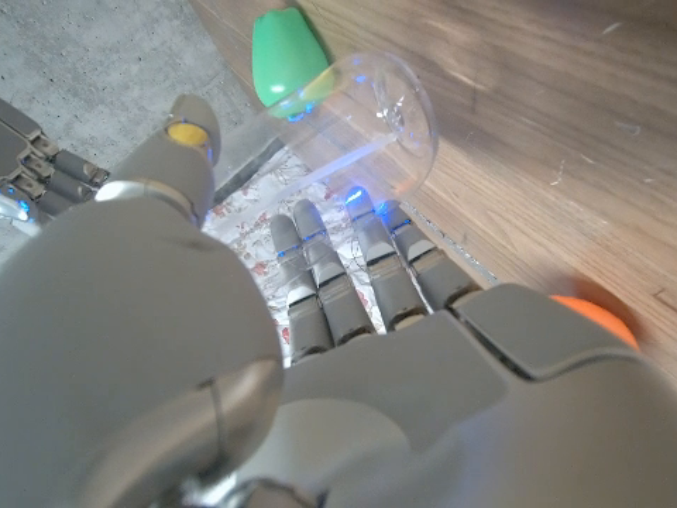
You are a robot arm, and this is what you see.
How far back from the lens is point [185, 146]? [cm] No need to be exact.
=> 9 centimetres from the camera.
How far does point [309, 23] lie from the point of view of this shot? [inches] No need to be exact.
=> 11 inches or so.
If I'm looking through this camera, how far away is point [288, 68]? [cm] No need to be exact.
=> 28 centimetres from the camera.
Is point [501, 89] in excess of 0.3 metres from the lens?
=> no
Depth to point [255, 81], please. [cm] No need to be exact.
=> 29 centimetres from the camera.
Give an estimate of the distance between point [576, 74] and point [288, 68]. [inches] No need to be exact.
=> My estimate is 9 inches.
